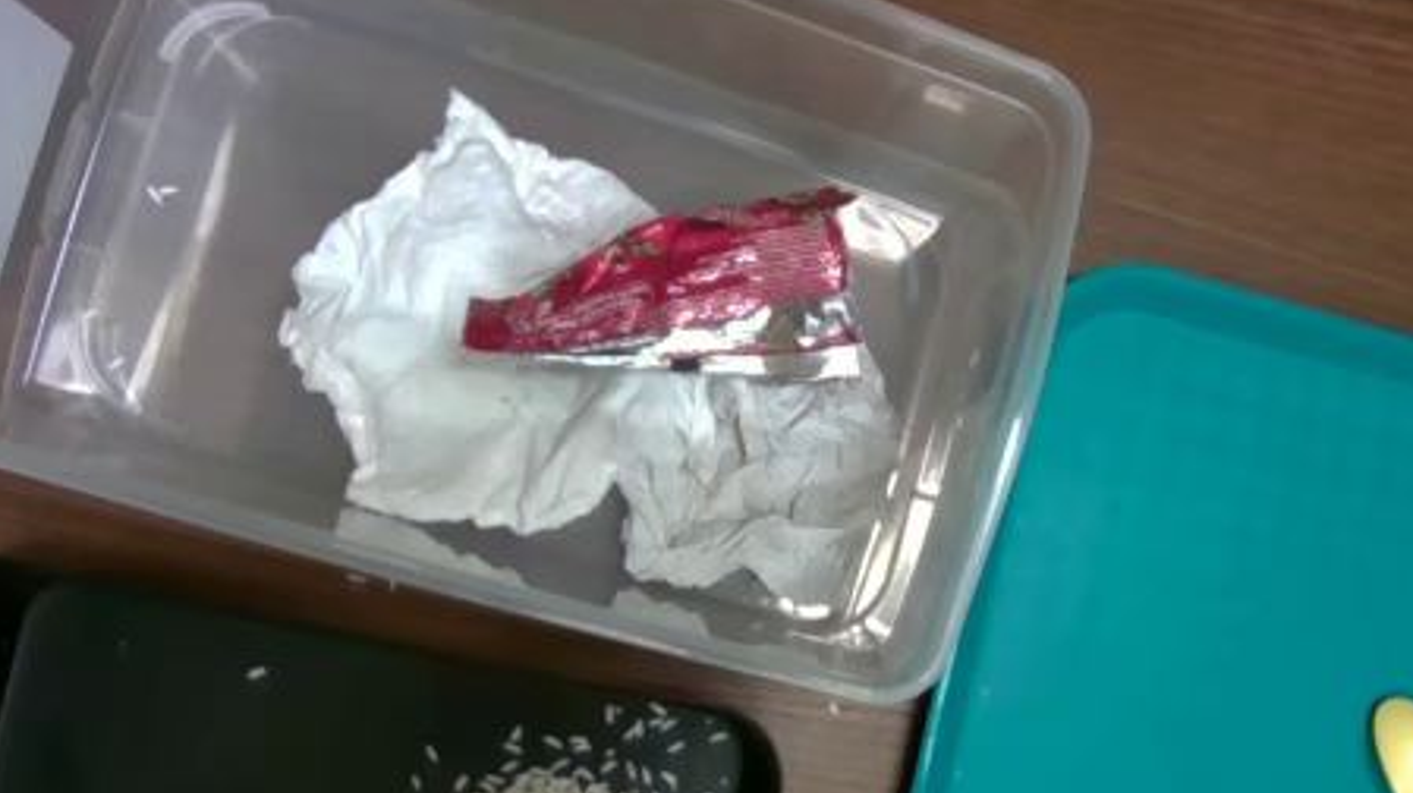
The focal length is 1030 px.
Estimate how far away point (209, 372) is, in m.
0.348
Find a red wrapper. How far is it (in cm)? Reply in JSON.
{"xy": [709, 294], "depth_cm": 32.5}
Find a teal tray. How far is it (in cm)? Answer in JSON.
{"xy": [1339, 517], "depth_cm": 40.6}
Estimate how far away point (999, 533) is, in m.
0.387
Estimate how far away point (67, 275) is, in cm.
33.6
